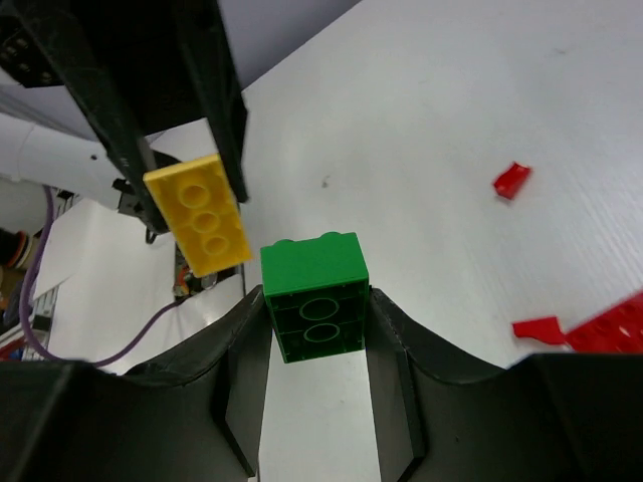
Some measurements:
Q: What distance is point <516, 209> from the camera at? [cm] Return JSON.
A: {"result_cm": 34.1}
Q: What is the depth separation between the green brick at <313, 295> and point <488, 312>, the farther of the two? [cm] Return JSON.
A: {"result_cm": 19.4}
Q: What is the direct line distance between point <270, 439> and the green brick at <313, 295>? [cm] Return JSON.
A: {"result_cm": 32.5}
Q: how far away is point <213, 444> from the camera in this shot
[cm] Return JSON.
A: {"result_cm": 6.8}
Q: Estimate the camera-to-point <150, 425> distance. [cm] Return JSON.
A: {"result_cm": 5.0}
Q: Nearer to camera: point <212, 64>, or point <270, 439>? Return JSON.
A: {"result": "point <212, 64>"}
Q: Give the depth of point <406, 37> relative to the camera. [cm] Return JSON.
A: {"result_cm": 49.9}
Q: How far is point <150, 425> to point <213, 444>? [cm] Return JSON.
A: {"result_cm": 2.2}
